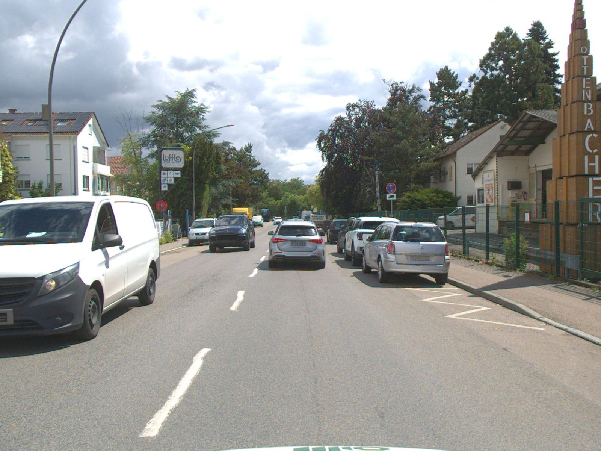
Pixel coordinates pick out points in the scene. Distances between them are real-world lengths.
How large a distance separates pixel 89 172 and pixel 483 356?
61566mm

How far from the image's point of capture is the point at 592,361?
6.79 m

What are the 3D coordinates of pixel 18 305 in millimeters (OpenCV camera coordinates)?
(-3535, 955, 7664)

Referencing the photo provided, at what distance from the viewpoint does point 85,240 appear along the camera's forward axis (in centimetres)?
830

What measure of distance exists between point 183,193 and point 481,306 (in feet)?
156

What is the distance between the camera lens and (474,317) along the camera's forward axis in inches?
391

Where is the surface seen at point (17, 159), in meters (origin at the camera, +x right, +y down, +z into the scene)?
(-27.75, -6.12, 59.86)

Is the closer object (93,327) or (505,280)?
(93,327)

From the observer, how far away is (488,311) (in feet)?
34.5

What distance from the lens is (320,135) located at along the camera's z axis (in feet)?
218

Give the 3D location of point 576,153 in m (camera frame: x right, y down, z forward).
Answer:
(6.59, -1.65, 14.41)

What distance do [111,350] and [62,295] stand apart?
3.59 ft

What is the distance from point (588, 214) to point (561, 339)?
627 cm

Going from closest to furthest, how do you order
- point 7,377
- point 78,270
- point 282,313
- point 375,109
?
point 7,377
point 78,270
point 282,313
point 375,109

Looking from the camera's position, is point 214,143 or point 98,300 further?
point 214,143

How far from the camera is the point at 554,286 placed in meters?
12.6

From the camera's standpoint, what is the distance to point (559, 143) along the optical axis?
49.7ft

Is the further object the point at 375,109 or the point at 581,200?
the point at 375,109

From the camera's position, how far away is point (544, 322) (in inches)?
372

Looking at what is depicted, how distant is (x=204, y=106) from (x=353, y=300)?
52177mm

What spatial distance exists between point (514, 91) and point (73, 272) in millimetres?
75146

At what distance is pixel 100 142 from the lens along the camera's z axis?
68.2 meters

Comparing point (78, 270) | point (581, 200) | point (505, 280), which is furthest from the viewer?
point (505, 280)
